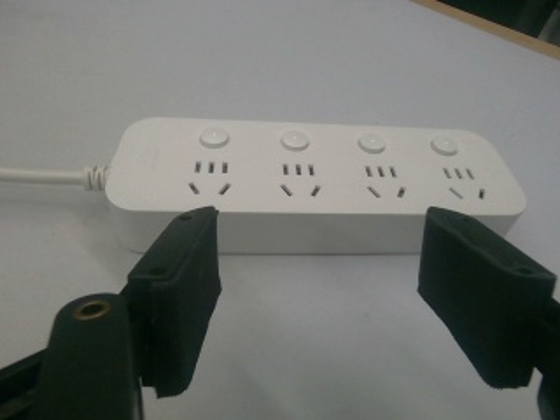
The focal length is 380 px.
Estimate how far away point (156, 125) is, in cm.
19.8
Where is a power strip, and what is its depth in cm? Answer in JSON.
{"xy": [317, 188], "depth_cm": 17.9}
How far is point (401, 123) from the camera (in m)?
0.277
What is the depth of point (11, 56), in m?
0.286
